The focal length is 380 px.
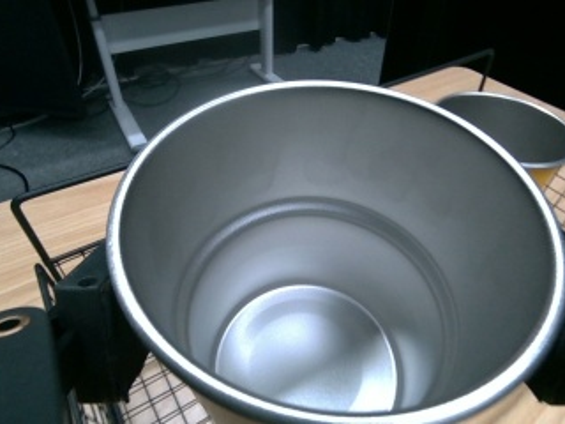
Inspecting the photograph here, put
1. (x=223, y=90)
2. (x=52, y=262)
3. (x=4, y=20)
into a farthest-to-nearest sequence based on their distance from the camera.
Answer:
(x=223, y=90)
(x=4, y=20)
(x=52, y=262)

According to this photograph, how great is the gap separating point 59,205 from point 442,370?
349 millimetres

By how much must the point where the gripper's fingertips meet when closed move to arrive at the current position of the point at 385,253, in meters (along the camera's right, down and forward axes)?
(0.021, 0.004, -0.003)

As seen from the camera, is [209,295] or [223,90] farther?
[223,90]

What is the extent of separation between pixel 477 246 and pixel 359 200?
3.3 cm

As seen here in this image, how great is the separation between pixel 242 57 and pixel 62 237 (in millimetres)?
1986

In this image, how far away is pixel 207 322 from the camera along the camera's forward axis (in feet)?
0.34

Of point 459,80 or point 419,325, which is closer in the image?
point 419,325

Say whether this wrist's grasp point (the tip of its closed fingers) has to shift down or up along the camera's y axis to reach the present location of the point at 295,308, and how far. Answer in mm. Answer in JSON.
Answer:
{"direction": "down", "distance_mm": 26}

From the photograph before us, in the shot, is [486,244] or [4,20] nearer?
[486,244]

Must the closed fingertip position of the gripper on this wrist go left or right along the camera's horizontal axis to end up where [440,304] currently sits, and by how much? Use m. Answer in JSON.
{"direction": "right", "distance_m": 0.031}

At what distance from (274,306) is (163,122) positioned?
1.60m

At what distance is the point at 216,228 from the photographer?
0.10 meters

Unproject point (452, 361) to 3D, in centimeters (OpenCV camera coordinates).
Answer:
(3.7, 3.3, 8.4)

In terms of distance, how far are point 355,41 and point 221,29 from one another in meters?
0.94

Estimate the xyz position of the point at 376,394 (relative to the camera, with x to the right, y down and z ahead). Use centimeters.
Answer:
(2.6, 5.0, 10.6)

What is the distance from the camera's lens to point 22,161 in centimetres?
142.4

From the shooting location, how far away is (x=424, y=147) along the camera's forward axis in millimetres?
86

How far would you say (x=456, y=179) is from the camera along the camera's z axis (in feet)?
0.27

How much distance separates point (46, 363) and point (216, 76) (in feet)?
6.64

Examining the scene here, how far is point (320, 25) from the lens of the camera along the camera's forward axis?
6.919 feet

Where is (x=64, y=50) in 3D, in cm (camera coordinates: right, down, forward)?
(-71.3, -52.8, 123.5)

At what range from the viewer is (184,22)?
1.58 meters

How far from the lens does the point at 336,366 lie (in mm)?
116

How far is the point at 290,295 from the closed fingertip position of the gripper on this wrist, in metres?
0.03

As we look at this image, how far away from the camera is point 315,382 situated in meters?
0.11

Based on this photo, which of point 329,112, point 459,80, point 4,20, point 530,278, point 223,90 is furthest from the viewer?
point 223,90
